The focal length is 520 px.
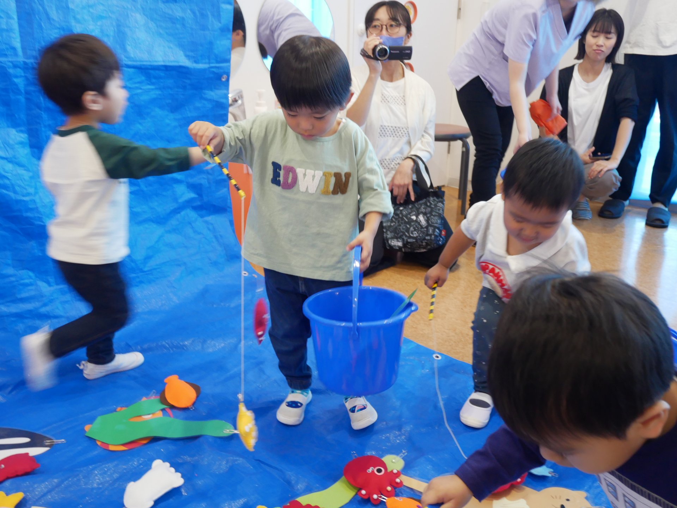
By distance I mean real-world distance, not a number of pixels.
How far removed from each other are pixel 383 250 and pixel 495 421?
1099mm

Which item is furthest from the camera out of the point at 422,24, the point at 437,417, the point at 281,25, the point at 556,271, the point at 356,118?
the point at 422,24

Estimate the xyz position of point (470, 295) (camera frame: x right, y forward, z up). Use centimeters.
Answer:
(50, 196, -15)

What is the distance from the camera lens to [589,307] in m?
0.50

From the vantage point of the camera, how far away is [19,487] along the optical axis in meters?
1.03

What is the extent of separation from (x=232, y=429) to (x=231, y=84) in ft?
4.80

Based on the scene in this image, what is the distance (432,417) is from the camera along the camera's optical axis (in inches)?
49.8

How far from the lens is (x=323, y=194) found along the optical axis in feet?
3.78

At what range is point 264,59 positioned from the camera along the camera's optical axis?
7.30 feet

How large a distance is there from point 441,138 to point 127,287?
6.00 feet

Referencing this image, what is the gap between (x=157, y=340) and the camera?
161cm

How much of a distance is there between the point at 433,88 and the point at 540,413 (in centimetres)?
306

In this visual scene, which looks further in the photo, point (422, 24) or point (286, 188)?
point (422, 24)

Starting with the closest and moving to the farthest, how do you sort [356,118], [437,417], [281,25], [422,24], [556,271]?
[556,271] < [437,417] < [356,118] < [281,25] < [422,24]

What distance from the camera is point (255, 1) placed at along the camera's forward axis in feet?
7.02

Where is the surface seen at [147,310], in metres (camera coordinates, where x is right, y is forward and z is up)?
(-0.64, 1.76, -0.19)

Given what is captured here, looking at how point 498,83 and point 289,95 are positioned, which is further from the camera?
point 498,83

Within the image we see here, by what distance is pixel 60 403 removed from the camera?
130cm

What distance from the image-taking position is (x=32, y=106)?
5.00ft

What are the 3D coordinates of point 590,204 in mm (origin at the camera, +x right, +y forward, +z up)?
(1616, 3355, 316)

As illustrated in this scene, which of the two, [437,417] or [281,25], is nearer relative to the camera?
[437,417]

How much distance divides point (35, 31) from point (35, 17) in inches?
1.5

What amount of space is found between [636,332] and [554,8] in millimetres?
1563
